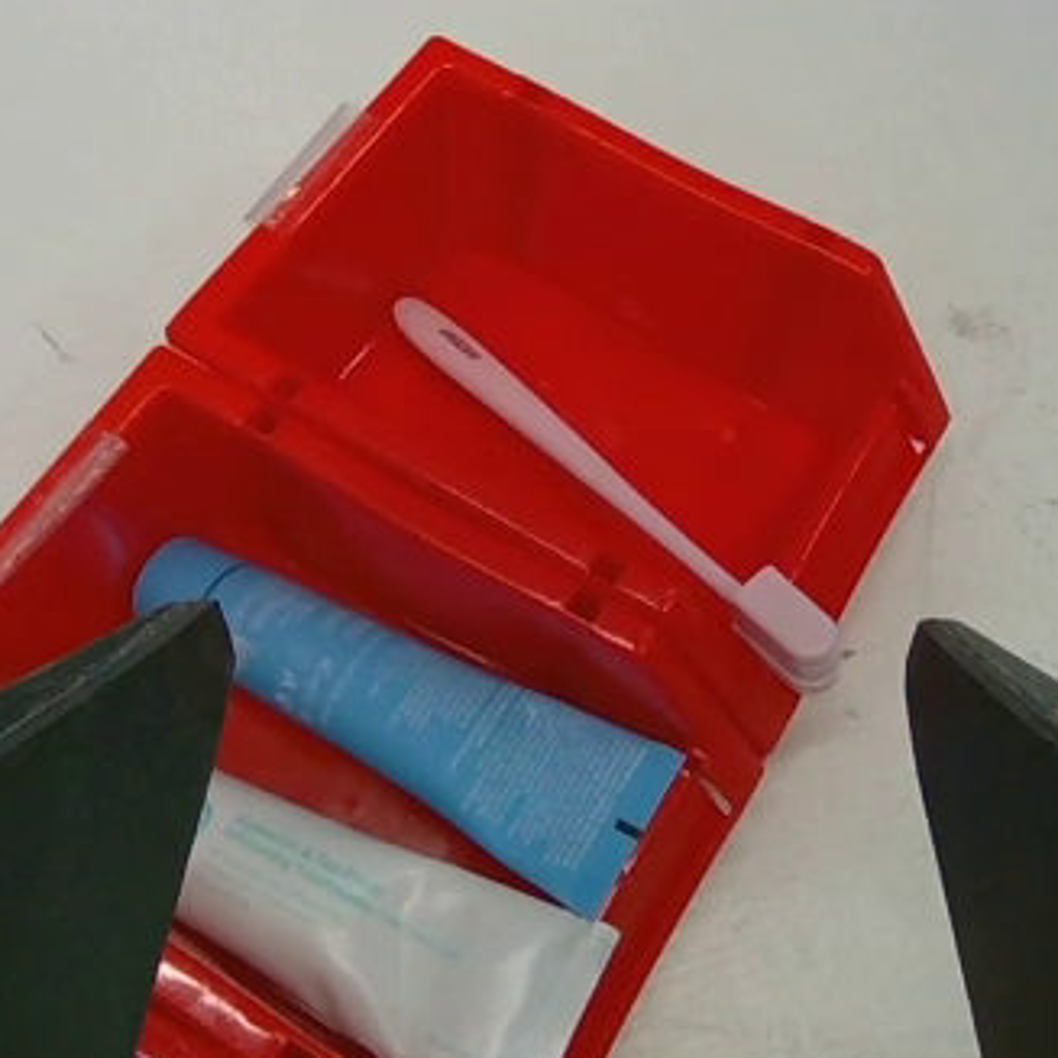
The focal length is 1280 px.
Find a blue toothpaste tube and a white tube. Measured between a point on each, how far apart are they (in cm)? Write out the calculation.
Blue toothpaste tube: at (551, 787), depth ≈ 30.0 cm
White tube: at (435, 965), depth ≈ 28.0 cm
Difference in the image plane ≈ 4.3 cm
Depth difference = 30.0 − 28.0 = 2.0 cm
Total distance = √(difference in the image plane² + depth difference²) = √(4.3² + 2.0²) = 4.7 cm
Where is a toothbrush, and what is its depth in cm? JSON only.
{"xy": [781, 619], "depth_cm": 29.4}
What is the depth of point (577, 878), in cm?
29.1
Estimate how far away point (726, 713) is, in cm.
30.5
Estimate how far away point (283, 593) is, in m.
0.33
